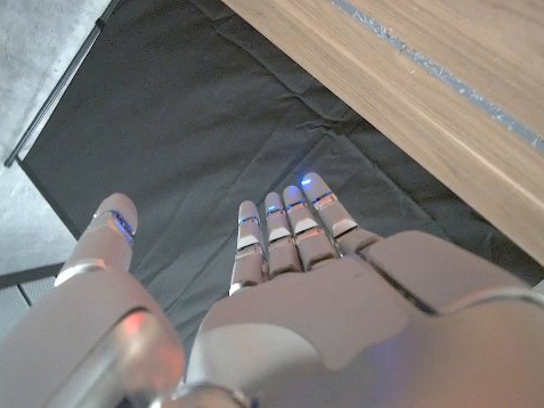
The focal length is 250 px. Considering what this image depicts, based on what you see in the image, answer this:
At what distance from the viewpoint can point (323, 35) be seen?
0.44 meters

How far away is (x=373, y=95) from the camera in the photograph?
479 millimetres

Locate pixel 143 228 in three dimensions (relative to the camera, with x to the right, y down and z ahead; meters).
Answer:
(-0.393, 0.069, 0.730)

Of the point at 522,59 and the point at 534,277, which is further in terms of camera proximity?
the point at 534,277

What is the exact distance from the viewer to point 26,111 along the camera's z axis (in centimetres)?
83.2

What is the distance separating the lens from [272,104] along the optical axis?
2.108 feet

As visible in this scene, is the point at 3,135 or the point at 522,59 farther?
the point at 3,135

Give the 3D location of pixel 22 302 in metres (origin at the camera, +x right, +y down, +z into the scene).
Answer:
(-1.282, 0.466, 1.155)

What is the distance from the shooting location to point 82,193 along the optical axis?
2.529ft

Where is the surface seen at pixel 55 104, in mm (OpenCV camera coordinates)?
(-757, -321, 813)

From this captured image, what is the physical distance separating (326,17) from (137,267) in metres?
0.74

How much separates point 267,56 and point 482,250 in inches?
24.48

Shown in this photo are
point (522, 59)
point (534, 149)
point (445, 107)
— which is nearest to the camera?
point (522, 59)

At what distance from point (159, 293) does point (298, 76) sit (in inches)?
26.48

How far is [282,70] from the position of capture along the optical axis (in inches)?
24.91

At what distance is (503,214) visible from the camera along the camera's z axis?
485 millimetres

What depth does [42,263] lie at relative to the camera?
4.266ft

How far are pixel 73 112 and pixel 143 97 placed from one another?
28.2cm

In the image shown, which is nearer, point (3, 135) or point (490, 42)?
point (490, 42)

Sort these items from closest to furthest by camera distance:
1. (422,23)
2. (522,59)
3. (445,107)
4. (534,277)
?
(522,59) → (422,23) → (445,107) → (534,277)

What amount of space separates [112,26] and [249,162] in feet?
2.00

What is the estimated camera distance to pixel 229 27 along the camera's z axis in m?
0.66

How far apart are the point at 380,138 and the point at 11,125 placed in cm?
120.7
